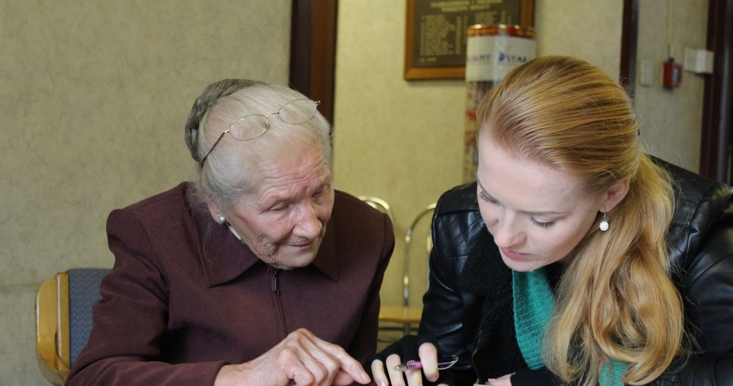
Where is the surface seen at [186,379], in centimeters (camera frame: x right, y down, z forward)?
(-39, 41, 171)

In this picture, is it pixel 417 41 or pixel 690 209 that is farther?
pixel 417 41

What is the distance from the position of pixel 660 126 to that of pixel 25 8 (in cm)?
373

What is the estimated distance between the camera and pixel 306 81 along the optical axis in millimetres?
3305

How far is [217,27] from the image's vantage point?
10.0ft

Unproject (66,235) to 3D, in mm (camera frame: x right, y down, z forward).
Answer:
(-1014, 144, 2648)

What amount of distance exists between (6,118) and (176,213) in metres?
0.78

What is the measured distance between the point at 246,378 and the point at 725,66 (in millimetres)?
4694

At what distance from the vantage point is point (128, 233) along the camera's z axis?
1.93 m

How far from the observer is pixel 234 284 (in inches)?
78.0

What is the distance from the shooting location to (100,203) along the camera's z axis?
8.99ft

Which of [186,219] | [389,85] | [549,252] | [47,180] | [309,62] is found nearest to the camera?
[549,252]

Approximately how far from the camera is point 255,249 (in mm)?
1961

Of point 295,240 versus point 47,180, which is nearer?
point 295,240

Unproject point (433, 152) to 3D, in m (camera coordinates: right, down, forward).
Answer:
(0.45, -0.27, 5.27)

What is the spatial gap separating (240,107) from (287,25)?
1.49 meters

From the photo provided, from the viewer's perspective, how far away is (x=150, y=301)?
187 cm

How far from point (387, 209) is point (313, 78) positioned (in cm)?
189

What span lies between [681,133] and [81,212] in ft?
12.9

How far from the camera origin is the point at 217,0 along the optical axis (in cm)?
304

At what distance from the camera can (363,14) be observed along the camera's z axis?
541cm

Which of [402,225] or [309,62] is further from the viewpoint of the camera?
[402,225]

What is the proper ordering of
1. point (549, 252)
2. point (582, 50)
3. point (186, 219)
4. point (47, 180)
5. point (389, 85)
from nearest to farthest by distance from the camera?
point (549, 252) < point (186, 219) < point (47, 180) < point (582, 50) < point (389, 85)
